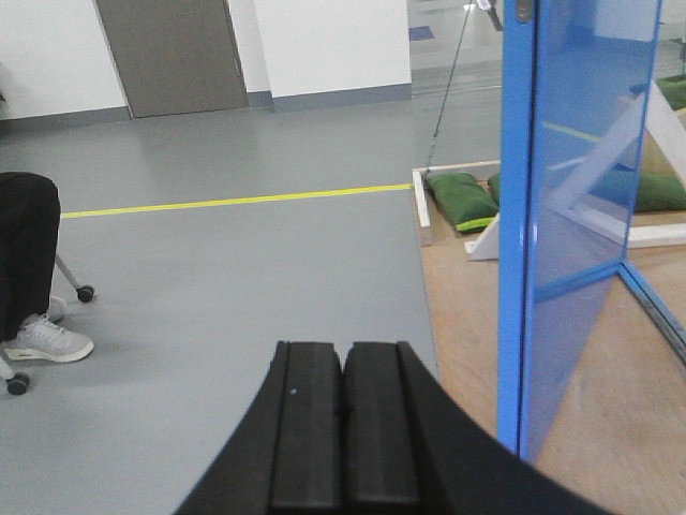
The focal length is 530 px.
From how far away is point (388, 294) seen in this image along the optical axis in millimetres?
1744

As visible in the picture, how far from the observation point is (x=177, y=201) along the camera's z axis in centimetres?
268.3

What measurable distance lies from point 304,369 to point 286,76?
3.834 metres

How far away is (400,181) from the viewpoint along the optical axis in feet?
8.296

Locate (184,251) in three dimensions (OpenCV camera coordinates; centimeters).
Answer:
(-64.7, 4.7, 219.2)

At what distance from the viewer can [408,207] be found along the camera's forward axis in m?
2.269

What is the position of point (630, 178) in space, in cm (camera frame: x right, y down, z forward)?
(80.6, -17.2, 148.8)

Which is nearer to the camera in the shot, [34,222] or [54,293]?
[34,222]

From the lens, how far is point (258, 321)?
1.710m

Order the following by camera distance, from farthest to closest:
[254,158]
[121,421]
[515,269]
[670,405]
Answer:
[254,158] > [121,421] > [670,405] > [515,269]

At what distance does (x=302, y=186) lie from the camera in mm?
2635

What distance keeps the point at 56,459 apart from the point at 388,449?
4.957 ft

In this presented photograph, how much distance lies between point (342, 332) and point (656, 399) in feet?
2.689

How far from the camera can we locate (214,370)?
152.9 centimetres

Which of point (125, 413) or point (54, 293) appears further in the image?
point (54, 293)

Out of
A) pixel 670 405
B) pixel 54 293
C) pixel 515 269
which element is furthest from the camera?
pixel 54 293

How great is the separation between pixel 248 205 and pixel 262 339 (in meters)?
1.025

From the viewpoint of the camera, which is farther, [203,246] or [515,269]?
[203,246]

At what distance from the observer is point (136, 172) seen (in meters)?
3.142

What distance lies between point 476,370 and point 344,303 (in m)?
0.512

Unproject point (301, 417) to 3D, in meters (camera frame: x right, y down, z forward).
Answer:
(-0.007, 0.030, 0.090)

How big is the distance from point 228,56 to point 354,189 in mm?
2019

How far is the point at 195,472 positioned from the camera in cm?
123.4
